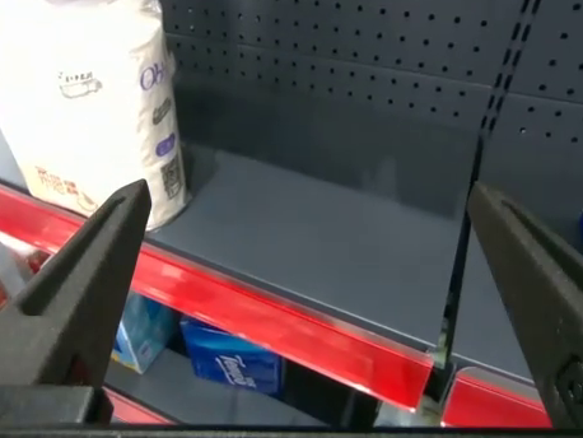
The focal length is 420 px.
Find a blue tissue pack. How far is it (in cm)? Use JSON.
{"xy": [233, 362], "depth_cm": 56.4}
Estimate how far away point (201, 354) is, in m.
0.576
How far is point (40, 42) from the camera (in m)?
0.271
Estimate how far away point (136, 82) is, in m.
0.271
